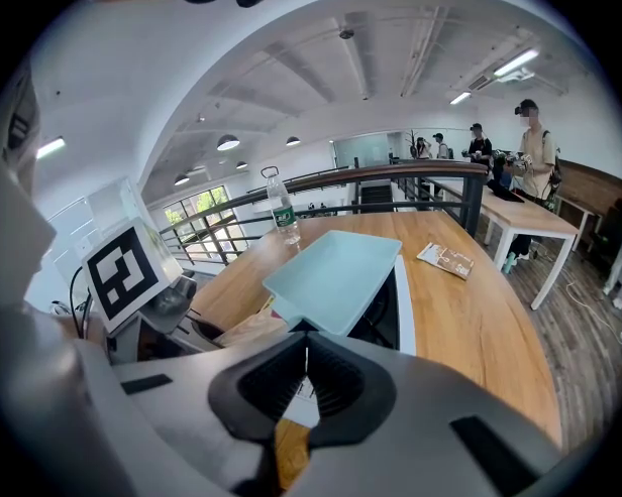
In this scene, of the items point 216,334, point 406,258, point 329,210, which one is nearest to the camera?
point 216,334

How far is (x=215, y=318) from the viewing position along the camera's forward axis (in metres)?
0.371

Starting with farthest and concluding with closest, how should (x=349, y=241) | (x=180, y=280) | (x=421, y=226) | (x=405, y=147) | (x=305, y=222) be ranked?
(x=405, y=147) → (x=305, y=222) → (x=421, y=226) → (x=349, y=241) → (x=180, y=280)

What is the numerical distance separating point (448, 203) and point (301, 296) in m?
0.998

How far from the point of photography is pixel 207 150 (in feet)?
14.053

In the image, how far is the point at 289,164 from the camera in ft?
18.508

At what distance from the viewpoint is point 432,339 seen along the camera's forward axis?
206mm

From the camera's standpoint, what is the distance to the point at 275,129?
4847 mm

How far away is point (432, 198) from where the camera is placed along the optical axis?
140.6 cm

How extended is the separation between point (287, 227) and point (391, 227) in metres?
0.443

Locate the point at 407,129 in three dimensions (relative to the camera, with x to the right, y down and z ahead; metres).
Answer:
(3.309, -4.149, 4.004)

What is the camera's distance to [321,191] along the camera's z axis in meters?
4.729

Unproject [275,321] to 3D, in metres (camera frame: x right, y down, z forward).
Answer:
(-0.043, 0.087, 0.169)

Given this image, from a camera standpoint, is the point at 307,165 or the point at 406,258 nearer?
the point at 406,258

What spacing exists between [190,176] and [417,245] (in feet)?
20.891

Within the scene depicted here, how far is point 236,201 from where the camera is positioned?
1.278 meters

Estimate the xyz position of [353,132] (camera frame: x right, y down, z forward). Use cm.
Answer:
(149.1, -407.6, 453.5)

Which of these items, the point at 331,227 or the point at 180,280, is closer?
the point at 180,280

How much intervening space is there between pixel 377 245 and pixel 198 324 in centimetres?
28.9

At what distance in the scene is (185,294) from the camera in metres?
0.123

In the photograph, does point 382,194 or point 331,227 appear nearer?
point 331,227

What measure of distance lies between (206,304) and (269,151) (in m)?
6.551

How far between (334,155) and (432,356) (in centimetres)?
631.8
